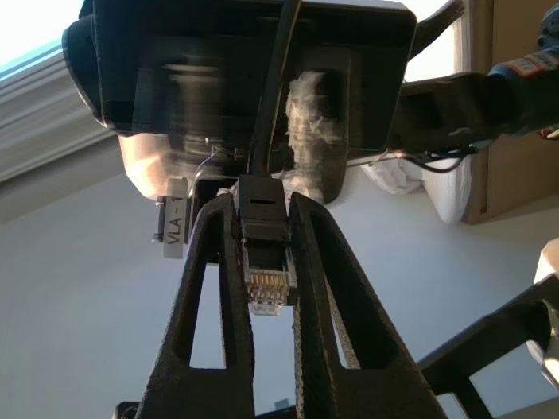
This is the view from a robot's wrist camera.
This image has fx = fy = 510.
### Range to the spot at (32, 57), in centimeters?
246.9

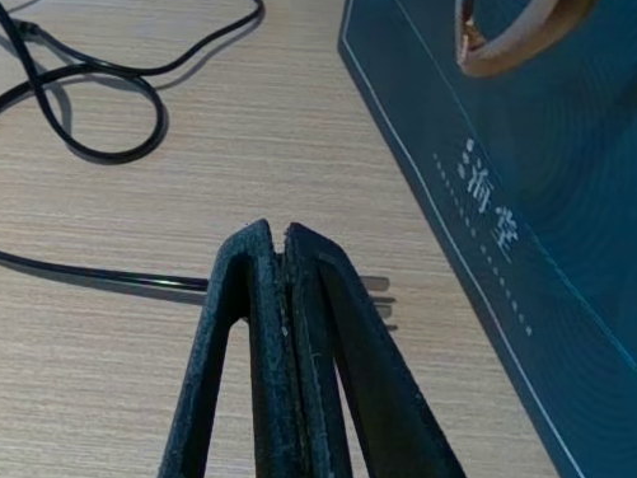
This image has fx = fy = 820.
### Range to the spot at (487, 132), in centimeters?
27.7

